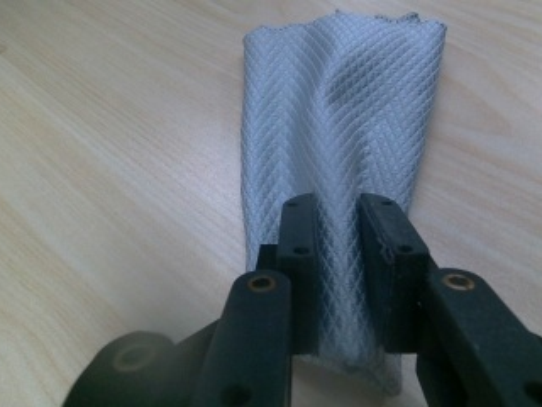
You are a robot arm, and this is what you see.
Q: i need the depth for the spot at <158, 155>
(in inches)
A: 6 inches
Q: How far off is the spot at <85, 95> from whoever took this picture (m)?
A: 0.16 meters
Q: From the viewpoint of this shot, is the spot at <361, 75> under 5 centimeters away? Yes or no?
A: no
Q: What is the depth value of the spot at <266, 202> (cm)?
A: 10 centimeters
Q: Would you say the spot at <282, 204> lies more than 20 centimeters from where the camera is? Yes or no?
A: no
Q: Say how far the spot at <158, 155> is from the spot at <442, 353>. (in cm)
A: 12 centimeters
